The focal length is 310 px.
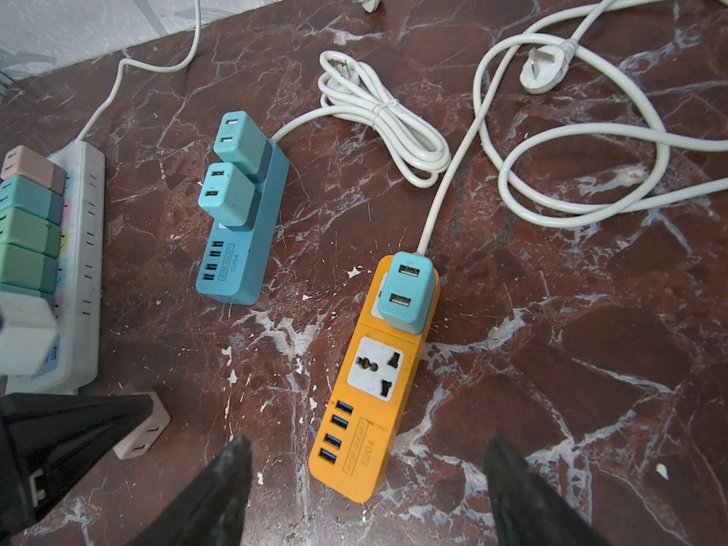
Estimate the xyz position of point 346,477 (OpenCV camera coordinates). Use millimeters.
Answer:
(-11, 128, 205)

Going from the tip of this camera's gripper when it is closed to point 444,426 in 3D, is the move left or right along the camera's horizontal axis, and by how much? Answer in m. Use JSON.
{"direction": "right", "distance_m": 0.059}

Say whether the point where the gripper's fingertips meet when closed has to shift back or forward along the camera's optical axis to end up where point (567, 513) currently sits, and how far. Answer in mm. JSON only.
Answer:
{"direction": "back", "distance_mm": 30}

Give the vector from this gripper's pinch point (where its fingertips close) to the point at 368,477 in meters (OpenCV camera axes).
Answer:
(0.002, 0.074, 0.107)

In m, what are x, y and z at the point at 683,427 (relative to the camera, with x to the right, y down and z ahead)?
(0.203, 0.091, 0.193)

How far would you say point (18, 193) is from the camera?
33.4cm

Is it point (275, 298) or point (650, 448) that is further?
point (275, 298)

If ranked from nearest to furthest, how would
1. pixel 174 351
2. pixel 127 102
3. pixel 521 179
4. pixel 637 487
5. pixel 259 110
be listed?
1. pixel 637 487
2. pixel 521 179
3. pixel 174 351
4. pixel 259 110
5. pixel 127 102

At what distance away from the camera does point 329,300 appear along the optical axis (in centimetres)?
28.2

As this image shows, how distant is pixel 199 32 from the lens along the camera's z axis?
44.8 centimetres

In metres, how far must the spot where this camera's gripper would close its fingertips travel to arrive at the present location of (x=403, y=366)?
0.126

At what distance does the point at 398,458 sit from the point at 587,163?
0.896ft

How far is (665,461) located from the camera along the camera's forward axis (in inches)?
7.50

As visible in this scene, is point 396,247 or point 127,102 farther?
point 127,102

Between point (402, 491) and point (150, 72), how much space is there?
619 mm

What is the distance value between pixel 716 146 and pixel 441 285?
22.5 cm

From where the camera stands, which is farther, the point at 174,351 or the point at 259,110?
the point at 259,110

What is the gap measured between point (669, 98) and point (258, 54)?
0.456 meters

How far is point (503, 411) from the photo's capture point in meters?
0.220

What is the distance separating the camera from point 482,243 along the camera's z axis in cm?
26.2

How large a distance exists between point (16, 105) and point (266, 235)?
634 mm

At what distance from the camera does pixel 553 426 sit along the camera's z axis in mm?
210

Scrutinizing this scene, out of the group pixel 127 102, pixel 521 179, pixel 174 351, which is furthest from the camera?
pixel 127 102

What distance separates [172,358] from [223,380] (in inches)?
2.55

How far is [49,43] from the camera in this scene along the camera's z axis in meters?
0.559

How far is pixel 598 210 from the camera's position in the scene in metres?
0.234

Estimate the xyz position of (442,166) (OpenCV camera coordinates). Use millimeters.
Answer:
(70, -88, 274)
